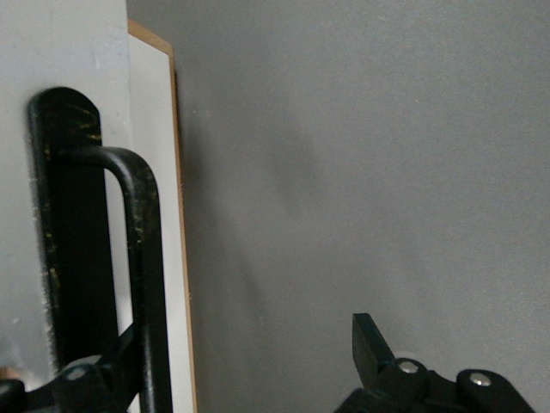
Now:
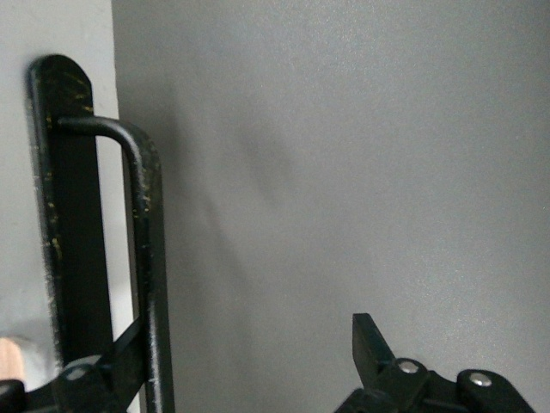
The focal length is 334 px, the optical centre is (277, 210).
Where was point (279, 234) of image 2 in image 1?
[426, 264]
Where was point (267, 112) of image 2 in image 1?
[421, 129]
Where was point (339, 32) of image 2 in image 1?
[516, 37]
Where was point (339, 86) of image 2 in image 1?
[511, 100]
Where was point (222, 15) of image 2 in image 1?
[374, 26]
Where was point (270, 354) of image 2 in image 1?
hidden
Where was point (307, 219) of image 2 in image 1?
[460, 249]
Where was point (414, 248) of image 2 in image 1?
out of view
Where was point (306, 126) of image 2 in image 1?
[466, 146]
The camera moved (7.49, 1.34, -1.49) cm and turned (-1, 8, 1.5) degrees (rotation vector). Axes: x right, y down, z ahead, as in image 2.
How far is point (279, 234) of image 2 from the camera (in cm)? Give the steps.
In image 1: (426, 264)
Lens distortion: small
With the camera's turn undone = (426, 264) rotated by (1, -8, -1.5) degrees = (374, 252)
Parallax in x = 374 − 279 = 95 px
Pixels from centre = 374 − 277 = 97 px
Depth = (focal length × move right − pixels from centre × move ahead) ÷ parallax = (334 × 7.49 − 97 × (-1.49)) ÷ 95 = (2501.66 − (-144.53)) ÷ 95 = 2646.19 ÷ 95 = 27.9 cm
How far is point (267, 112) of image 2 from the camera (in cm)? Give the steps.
In image 1: (421, 129)
Lens distortion: small
With the camera's turn undone = (421, 129) rotated by (1, -8, -1.5) degrees = (367, 124)
Parallax in x = 367 − 267 = 100 px
Pixels from centre = 367 − 277 = 90 px
Depth = (focal length × move right − pixels from centre × move ahead) ÷ parallax = (334 × 7.49 − 90 × (-1.49)) ÷ 100 = (2501.66 − (-134.1)) ÷ 100 = 2635.76 ÷ 100 = 26.4 cm
